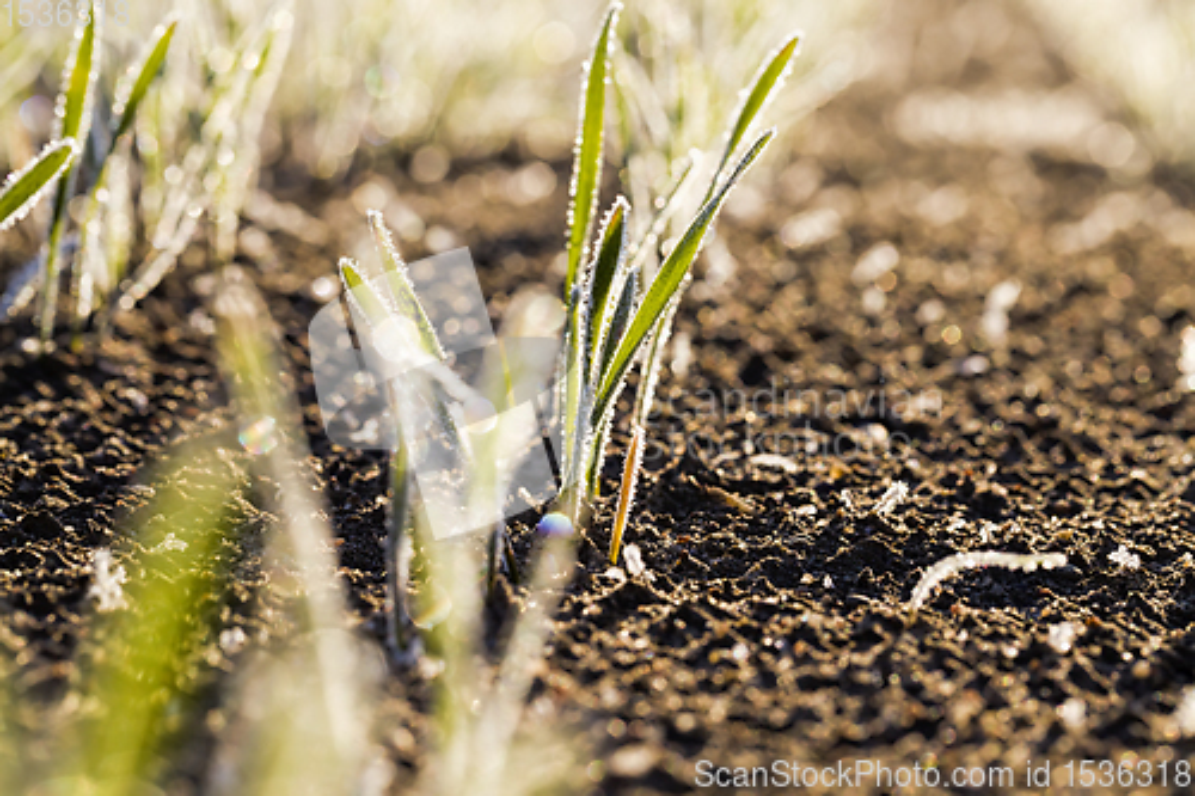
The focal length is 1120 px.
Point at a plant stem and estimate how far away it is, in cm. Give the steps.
Pixel: (400, 562)
Endpoints: (400, 443), (400, 663)
Span in the image = 663 − 443 = 220 px
Physical span ≈ 3.5 cm
Depth = focal length × physical span ÷ span in the image = 1120 × 3.5 ÷ 220 = 17.8 cm
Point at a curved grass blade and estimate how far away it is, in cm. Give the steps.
Pixel: (670, 283)
Endpoints: (593, 417), (770, 130)
Span in the image = √((770 − 593)² + (417 − 130)²) = 337 px
Physical span ≈ 6.0 cm
Depth = focal length × physical span ÷ span in the image = 1120 × 6.0 ÷ 337 = 19.9 cm
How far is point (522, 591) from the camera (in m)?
0.199
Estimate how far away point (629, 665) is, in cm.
18.4
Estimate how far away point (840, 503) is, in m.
0.236
